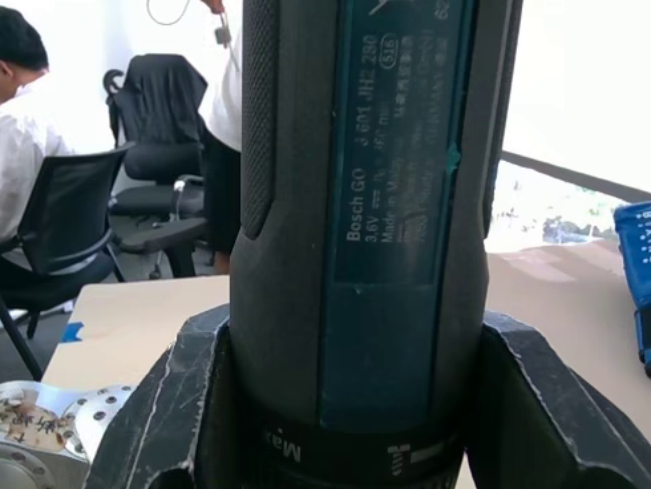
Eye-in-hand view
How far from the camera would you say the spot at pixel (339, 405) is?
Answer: 2.7 in
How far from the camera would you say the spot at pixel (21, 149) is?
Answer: 54.0 in
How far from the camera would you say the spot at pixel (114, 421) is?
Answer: 2.4 in
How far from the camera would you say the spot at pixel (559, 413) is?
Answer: 2.4 in
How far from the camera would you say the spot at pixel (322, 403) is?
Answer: 2.7 in
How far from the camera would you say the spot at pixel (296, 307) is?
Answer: 2.6 in
